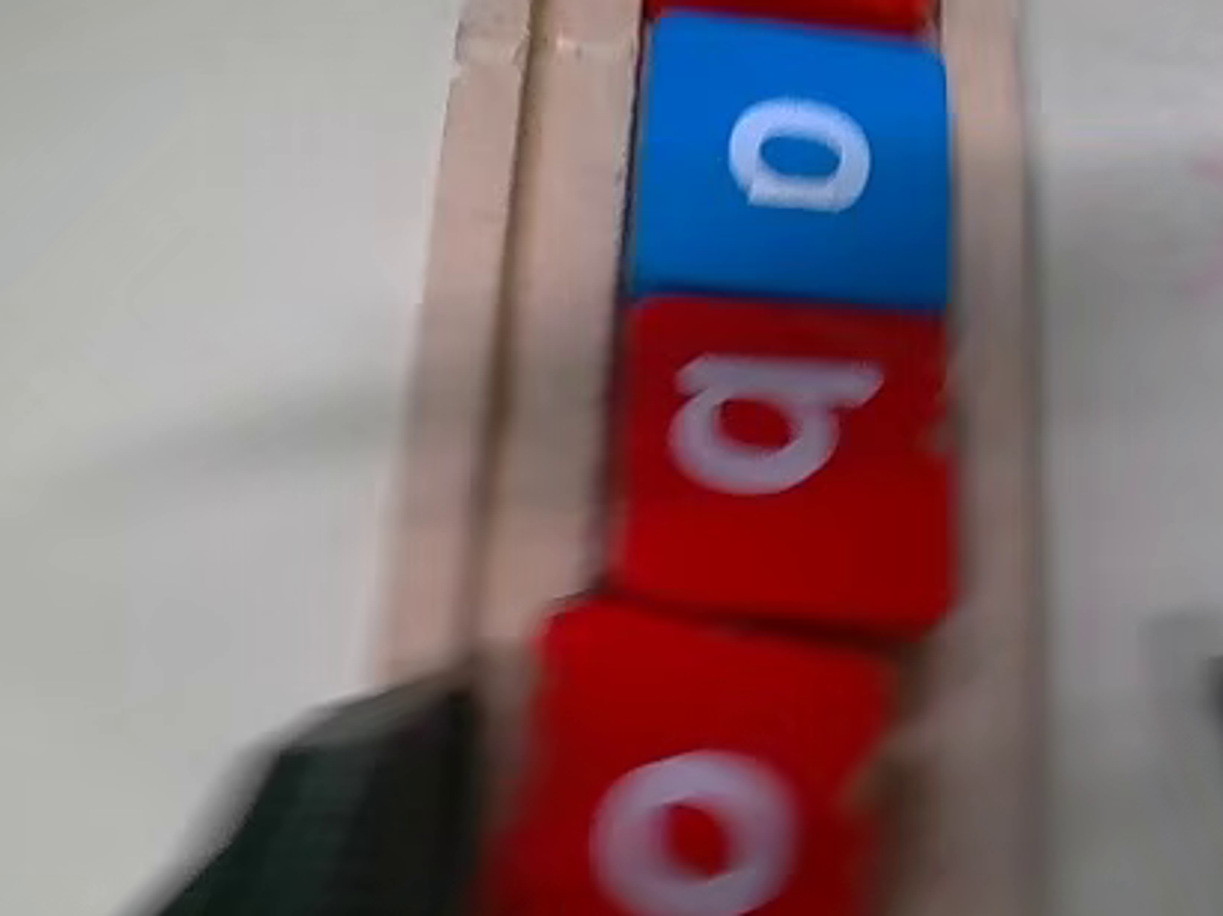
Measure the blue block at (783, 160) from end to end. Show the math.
Physical span ≈ 3.1 cm
Opposite edges: (638, 153), (947, 169)
Apparent span = √((947 − 638)² + (169 − 153)²) = 309 px
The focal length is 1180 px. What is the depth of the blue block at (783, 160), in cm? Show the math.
Depth = focal length × physical span ÷ apparent span = 1180 × 3.1 ÷ 309 = 11.8 cm
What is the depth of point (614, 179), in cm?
12.7
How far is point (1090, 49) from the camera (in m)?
0.15
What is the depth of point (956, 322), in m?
0.13
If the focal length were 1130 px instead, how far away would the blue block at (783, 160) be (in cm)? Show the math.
Depth = focal length × physical span ÷ apparent span = 1130 × 3.1 ÷ 309 = 11.3 cm
